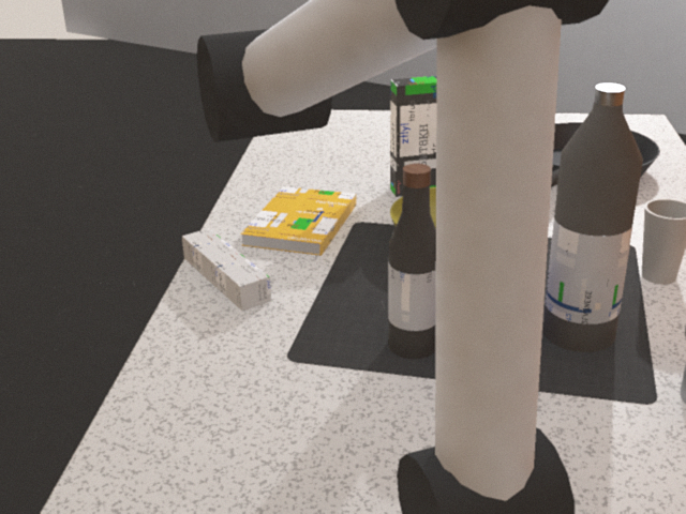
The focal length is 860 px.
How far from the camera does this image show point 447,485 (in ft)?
2.06

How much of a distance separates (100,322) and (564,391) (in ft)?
6.26

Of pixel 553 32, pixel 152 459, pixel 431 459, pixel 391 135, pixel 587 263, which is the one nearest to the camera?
pixel 553 32

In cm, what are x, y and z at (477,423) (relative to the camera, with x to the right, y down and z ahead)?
(9.4, 11.7, 60.3)

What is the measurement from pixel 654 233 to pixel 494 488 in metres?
0.62

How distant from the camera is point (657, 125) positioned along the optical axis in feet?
5.66

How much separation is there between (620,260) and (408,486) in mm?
438

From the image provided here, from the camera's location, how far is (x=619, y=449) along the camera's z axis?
2.874ft

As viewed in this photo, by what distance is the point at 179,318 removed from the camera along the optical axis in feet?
3.66

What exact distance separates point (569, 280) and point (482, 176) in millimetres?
503

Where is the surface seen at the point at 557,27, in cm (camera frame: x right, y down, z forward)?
(12.7, -13.6, 50.8)

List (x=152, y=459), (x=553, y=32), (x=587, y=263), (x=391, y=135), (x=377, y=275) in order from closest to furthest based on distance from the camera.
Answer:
(x=553, y=32)
(x=152, y=459)
(x=587, y=263)
(x=377, y=275)
(x=391, y=135)

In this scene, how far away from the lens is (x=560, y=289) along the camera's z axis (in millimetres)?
1009

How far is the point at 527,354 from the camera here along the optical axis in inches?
23.11

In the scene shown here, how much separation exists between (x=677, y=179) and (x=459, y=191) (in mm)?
1074

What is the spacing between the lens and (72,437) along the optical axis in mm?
2128

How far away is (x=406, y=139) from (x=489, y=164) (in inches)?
34.80

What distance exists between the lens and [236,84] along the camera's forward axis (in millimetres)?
756

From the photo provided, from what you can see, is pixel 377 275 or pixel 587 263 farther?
pixel 377 275

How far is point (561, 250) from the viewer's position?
989 mm

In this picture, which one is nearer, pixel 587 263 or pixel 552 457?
pixel 552 457

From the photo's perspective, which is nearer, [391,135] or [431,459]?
[431,459]

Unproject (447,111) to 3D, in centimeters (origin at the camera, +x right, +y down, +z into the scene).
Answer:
(6.4, -8.9, 52.8)
